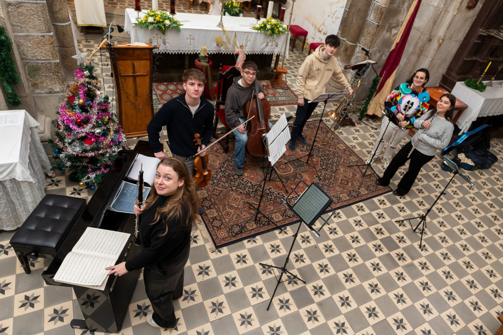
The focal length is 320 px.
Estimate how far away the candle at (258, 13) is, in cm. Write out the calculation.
Edge pixels: (259, 4), (257, 20)
Physical size: about 32.8 cm
Apparent size = sqrt((259 - 257)^2 + (20 - 4)^2) = 16 px
Depth = focal length * physical size / apparent size = 320 * 32.8 / 16 = 656.0 cm
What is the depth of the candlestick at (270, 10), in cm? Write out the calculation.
Edge pixels: (271, 1), (268, 18)
Physical size: about 36.5 cm
Apparent size = sqrt((271 - 268)^2 + (18 - 1)^2) = 17 px
Depth = focal length * physical size / apparent size = 320 * 36.5 / 17 = 687.1 cm
